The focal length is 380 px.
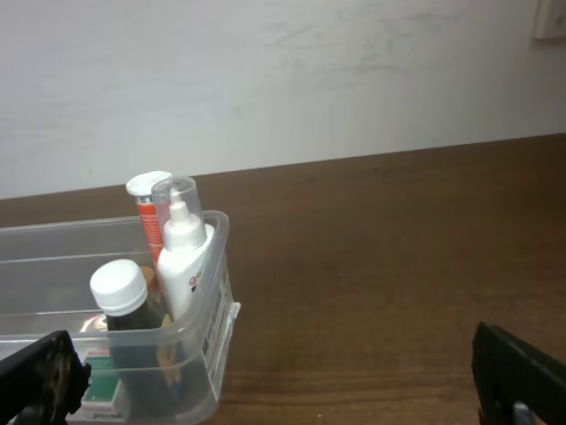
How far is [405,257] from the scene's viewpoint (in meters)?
0.385

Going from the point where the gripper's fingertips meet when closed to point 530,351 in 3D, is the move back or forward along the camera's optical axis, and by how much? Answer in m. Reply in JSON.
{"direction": "back", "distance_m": 0.017}

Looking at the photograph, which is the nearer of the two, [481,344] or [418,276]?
[481,344]

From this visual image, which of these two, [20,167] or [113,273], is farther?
[20,167]

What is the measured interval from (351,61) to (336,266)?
32.1 centimetres

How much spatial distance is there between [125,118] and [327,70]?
1.052 ft

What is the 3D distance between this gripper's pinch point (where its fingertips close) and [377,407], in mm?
198

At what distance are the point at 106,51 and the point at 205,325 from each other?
1.577 ft

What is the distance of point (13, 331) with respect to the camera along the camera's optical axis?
1.151 feet

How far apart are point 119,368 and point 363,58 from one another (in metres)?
0.501

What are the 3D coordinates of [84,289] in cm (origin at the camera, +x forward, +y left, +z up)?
(34.8, 18.7, -7.3)

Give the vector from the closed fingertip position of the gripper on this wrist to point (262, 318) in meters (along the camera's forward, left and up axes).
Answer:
(0.240, 0.012, -0.058)

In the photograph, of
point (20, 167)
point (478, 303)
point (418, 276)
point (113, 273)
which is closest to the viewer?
point (113, 273)

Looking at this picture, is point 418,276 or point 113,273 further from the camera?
point 418,276

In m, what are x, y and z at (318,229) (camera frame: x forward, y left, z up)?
(0.446, -0.041, -0.020)

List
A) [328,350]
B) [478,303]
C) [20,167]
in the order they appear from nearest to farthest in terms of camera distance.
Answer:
[328,350], [478,303], [20,167]

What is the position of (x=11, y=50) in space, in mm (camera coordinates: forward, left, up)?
(539, 405, 242)

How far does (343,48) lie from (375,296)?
366 mm

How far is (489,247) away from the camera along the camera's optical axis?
15.18 inches

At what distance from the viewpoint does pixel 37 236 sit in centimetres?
32.3

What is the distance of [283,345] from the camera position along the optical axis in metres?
0.307

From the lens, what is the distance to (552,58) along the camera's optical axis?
0.554m

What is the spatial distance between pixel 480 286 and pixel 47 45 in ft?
2.076

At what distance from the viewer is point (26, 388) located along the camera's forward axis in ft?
0.223

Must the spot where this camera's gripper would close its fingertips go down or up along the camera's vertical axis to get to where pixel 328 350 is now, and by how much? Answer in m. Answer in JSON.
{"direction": "down", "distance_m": 0.072}

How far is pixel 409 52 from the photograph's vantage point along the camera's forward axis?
0.548 m

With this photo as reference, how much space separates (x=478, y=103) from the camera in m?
0.584
